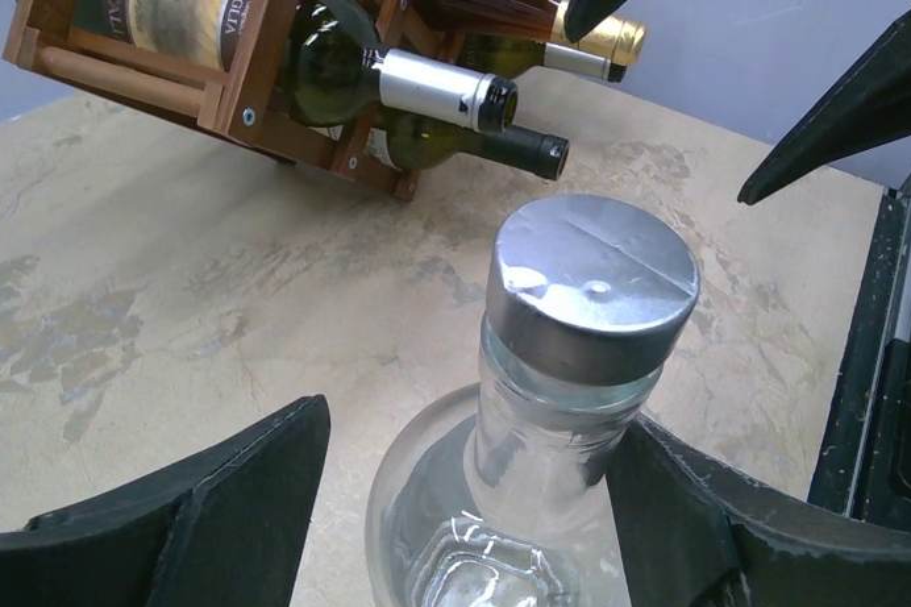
Q1. When the gripper slides sideways to push the label at pixel x=187, y=29, which side of the gripper trails, left or right, from the camera's view?
A1. Right

Q2. Filling the blank in 'the label at pixel x=187, y=29 is to the ___ of the wine bottle at pixel x=618, y=36', which word makes it true, right or left?
A2. Left

Q3. Would pushing the wine bottle at pixel x=618, y=36 toward the gripper mean moving it leftward in the camera's view?
A3. Yes

